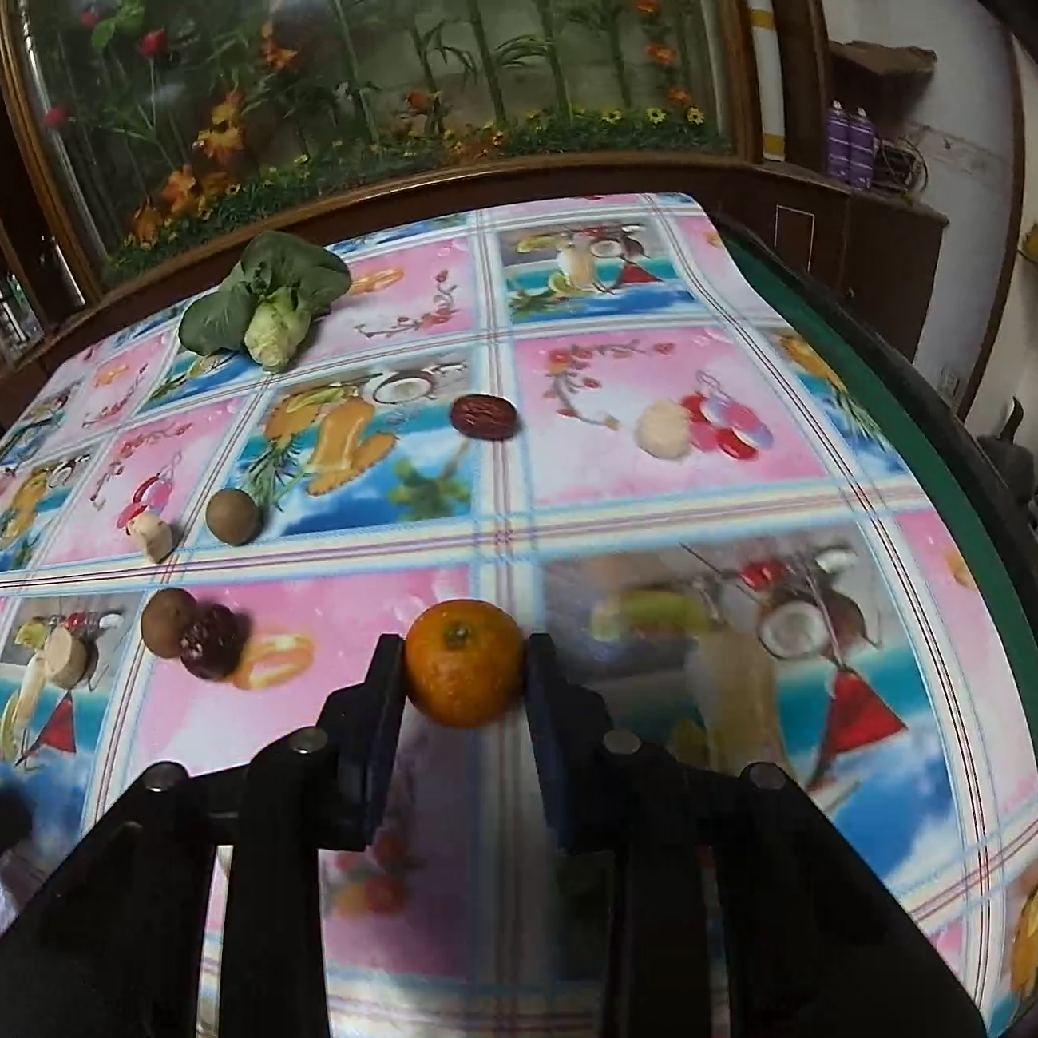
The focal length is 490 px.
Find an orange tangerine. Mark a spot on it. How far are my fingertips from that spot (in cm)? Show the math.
Where the fingertips would meet: pixel (464, 662), depth ≈ 12.9 cm
Orange tangerine: pixel (465, 679), depth ≈ 10.4 cm
Forward = object depth − fingertip depth = 10.4 − 12.9 = -2.5 cm
Right of the fingertips ≈ 0.0 cm
Down from the fingertips ≈ -0.3 cm
Total distance = √(forward² + right² + down²) = √((-2.5)² + 0.0² + (-0.3)²) = 2.5 cm
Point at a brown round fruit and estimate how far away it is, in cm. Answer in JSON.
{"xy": [169, 623], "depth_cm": 14.3}
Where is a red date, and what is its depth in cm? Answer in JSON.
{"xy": [213, 641], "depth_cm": 14.2}
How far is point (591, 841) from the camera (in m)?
0.06
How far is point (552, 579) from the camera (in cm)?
15.2
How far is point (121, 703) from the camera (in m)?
0.15
